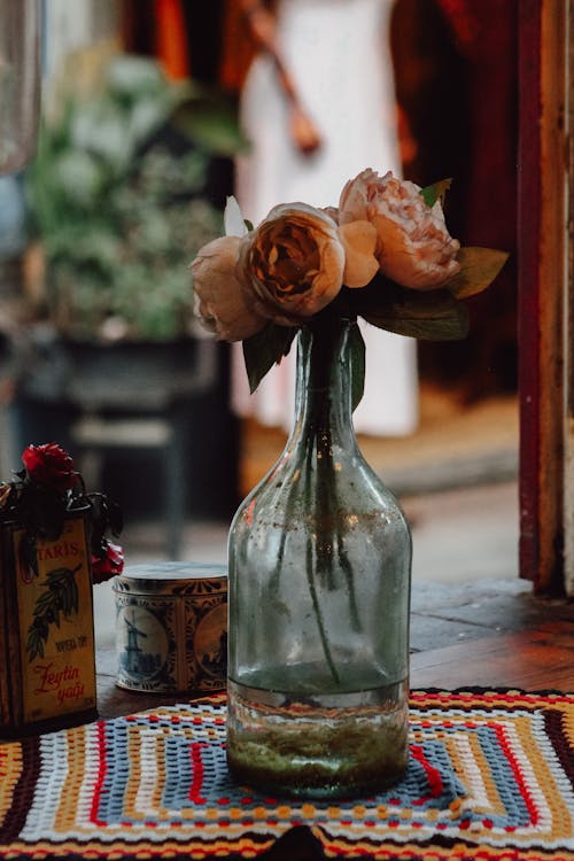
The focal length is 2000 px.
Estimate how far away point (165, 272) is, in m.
4.25
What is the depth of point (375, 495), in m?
1.24
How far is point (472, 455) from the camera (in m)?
5.09
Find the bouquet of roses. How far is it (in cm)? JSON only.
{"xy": [341, 270], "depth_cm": 117.8}
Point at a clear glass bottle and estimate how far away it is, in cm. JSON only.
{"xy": [320, 604], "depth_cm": 122.9}
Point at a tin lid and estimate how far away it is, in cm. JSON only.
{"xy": [169, 576], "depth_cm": 144.4}
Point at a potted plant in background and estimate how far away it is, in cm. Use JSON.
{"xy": [122, 245], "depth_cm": 428.1}
